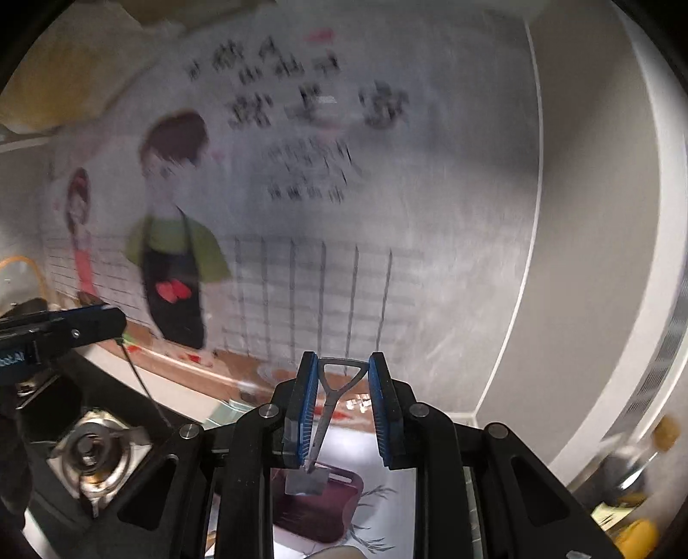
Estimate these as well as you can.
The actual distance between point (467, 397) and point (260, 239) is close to 0.39 m.
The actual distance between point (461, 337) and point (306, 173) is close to 0.29 m.
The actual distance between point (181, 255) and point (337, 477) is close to 0.38 m.
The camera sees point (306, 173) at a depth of 0.29 m.
